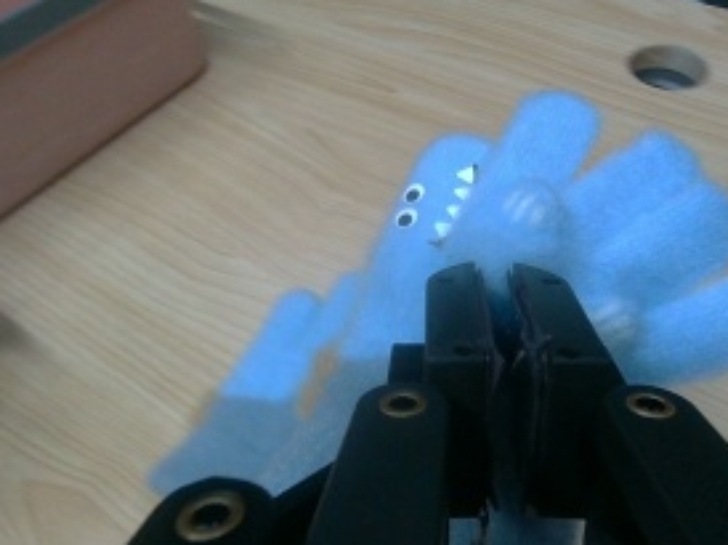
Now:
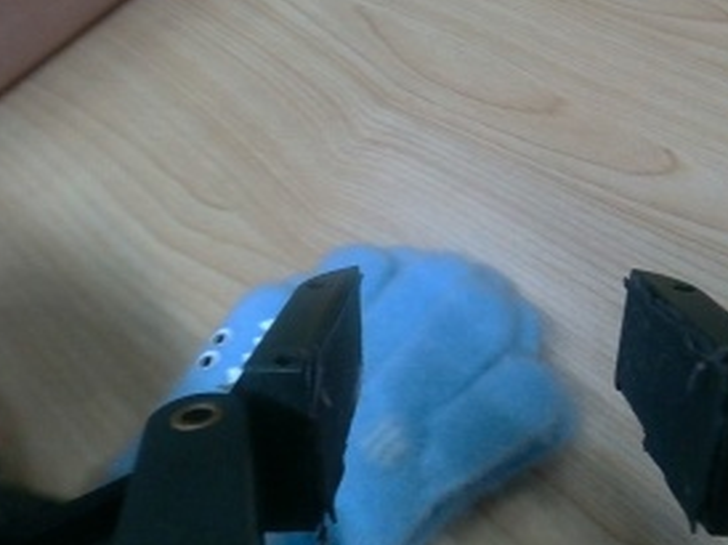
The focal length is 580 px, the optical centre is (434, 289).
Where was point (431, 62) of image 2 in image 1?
[362, 163]
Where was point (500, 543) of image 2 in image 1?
hidden
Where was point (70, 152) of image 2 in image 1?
[109, 227]
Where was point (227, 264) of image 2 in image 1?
[242, 289]
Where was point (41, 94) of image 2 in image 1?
[75, 189]
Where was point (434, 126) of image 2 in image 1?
[368, 201]
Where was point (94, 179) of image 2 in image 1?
[132, 243]
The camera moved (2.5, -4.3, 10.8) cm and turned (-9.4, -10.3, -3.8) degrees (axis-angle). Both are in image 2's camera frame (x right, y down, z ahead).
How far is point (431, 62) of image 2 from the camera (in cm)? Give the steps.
Match in image 1: (362, 163)
Lens distortion: small
Without the rotation = (362, 163) rotated by (9.4, 10.3, 3.8) degrees = (478, 58)
Parallax in x = 478 - 431 = 47 px
Pixels from centre = 478 - 434 = 44 px
Depth = (focal length × move right - pixels from centre × move ahead) / parallax = (580 × 2.5 - 44 × 10.8) / 47 = (1450 - 475.2) / 47 = 974.8 / 47 = 20.7 cm
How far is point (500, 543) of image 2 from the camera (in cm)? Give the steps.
Match in image 1: hidden, so can't triangulate
Estimated depth ≈ 13.2 cm
